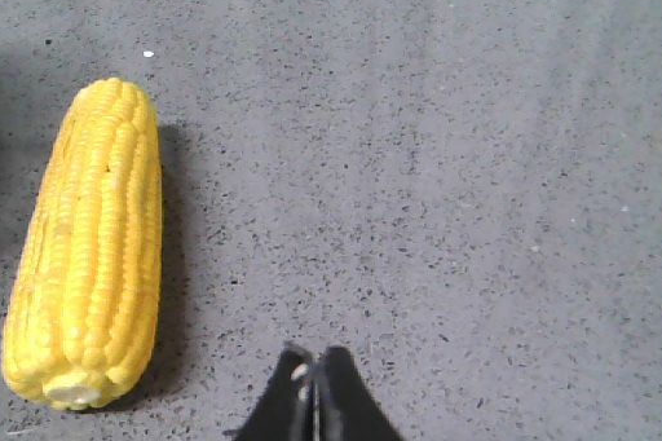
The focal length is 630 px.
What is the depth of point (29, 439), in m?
0.23
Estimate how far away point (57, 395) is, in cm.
21.3
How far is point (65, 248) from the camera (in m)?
0.23
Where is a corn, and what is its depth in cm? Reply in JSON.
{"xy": [80, 325], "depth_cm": 20.8}
